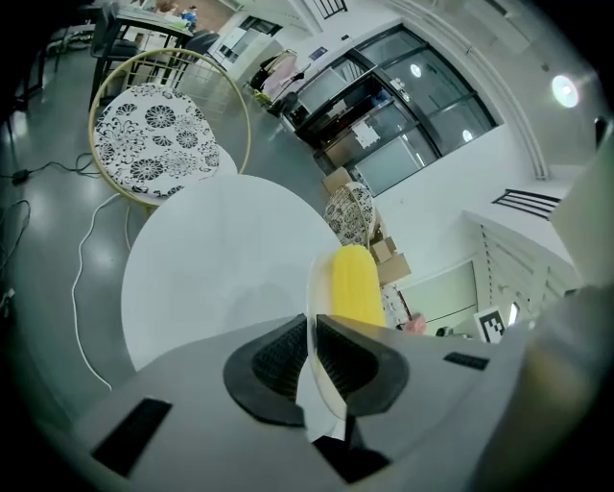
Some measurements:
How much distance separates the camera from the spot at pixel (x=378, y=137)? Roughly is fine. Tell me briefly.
Around 273 centimeters.
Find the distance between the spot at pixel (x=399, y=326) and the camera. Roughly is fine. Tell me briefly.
Approximately 351 centimeters.
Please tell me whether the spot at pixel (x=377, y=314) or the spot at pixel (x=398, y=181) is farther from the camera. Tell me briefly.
The spot at pixel (x=398, y=181) is further away.
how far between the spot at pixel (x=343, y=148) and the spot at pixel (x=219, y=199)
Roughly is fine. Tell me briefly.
Close to 383 centimeters.
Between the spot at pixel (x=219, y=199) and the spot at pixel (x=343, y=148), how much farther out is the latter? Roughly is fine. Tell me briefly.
The spot at pixel (x=343, y=148) is 292 centimeters farther back.
